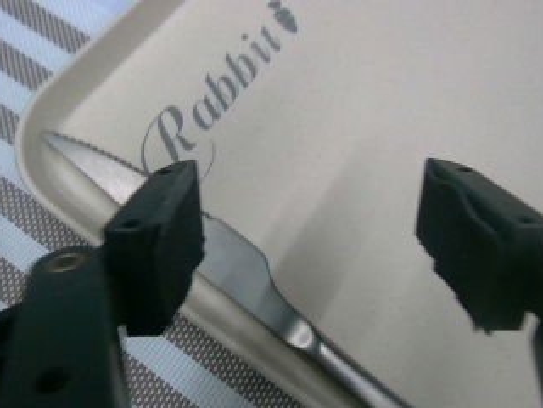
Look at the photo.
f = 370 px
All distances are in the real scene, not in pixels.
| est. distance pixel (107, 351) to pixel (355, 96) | 139mm. |
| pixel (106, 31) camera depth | 150mm. |
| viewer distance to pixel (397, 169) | 149mm. |
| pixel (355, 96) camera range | 158mm. |
